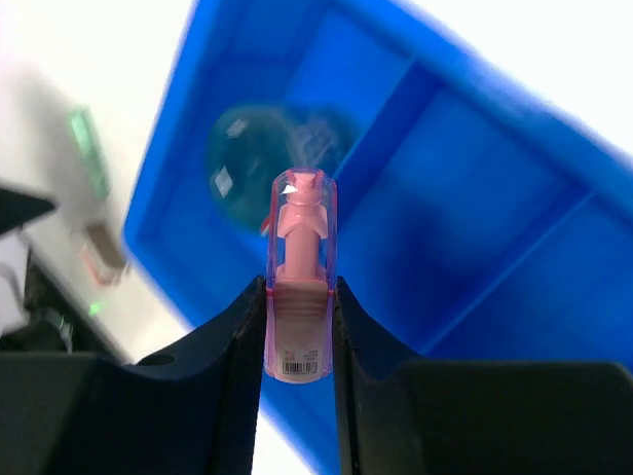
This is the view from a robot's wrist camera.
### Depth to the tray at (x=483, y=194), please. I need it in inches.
8.0

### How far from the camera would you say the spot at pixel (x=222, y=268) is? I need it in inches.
11.0

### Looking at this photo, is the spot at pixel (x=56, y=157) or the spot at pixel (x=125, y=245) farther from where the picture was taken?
spot at pixel (x=56, y=157)

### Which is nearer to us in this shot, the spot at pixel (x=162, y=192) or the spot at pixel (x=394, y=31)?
spot at pixel (x=394, y=31)

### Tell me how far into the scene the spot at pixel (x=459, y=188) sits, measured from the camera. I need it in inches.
8.2

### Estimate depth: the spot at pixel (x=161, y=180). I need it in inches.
8.9

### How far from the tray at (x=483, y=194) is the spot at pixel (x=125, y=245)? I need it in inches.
8.3

